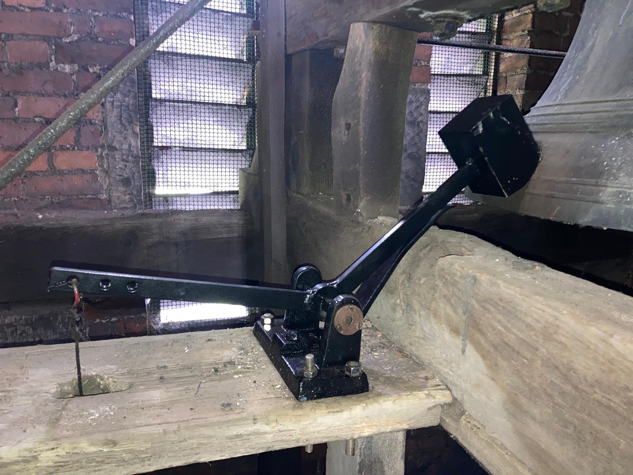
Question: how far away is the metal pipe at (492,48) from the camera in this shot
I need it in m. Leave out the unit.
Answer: 1.626

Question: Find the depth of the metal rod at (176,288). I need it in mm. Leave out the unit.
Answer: 869

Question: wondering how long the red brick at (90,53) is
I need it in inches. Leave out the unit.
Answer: 8.0

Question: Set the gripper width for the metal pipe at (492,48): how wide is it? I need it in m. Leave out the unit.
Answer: 0.017

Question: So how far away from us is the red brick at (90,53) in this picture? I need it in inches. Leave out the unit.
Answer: 61.8

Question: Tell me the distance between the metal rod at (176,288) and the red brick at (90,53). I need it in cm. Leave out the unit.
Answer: 98.4

